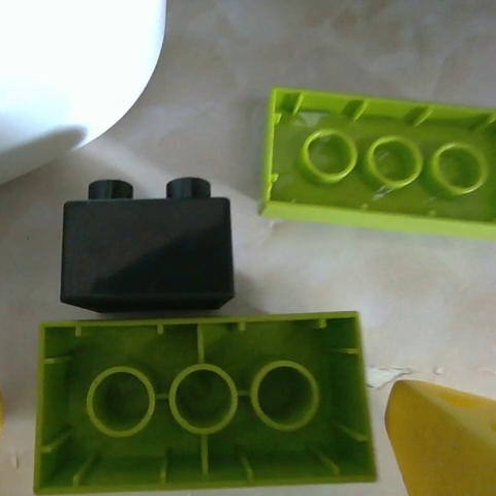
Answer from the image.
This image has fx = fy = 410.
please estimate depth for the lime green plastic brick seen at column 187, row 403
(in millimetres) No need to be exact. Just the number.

89

